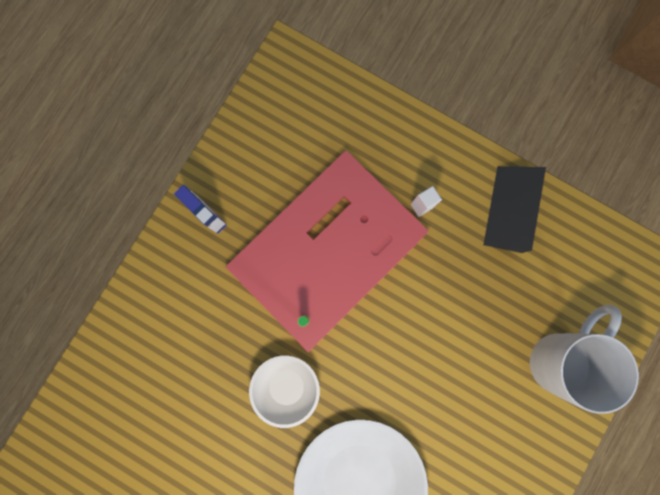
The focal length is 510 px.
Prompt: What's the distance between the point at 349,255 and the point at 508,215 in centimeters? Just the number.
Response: 20

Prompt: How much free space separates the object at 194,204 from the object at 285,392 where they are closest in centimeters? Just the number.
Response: 17

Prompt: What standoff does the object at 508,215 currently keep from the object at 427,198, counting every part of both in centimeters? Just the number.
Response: 7

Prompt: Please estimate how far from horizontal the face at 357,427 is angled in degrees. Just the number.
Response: 37

